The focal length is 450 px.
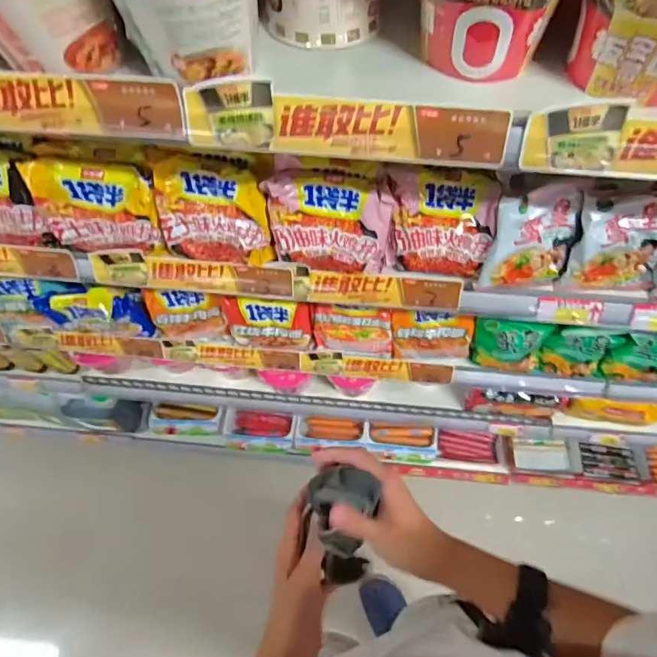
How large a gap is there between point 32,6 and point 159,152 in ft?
0.751

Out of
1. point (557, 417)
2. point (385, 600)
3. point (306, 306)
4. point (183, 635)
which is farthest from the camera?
point (183, 635)

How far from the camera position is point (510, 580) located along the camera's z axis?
1.418ft

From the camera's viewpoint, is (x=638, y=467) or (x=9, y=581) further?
(x=9, y=581)

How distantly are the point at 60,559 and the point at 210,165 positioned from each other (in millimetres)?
1734

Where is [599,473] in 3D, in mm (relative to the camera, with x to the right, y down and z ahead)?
(829, 439, 1360)

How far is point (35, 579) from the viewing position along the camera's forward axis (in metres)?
1.715

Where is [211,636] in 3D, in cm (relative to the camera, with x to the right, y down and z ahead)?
(-37.7, 100.8, 160.4)

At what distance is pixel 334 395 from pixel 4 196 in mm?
786

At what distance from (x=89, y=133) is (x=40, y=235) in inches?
11.09

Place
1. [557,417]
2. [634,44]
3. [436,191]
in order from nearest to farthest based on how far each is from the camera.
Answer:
[634,44] < [436,191] < [557,417]

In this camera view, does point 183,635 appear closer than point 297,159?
No

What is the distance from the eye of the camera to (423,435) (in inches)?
54.23

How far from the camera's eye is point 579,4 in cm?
38.1

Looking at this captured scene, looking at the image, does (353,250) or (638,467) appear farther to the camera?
(638,467)

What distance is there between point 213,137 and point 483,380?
78.6cm

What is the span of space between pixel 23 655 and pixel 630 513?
203.1 centimetres

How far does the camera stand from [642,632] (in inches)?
14.62

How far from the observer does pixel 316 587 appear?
0.467 metres

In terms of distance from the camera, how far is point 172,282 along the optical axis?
68.8cm

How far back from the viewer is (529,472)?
1378mm

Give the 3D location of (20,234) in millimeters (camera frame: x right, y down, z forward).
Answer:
(-429, -135, 662)

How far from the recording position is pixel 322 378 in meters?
1.161
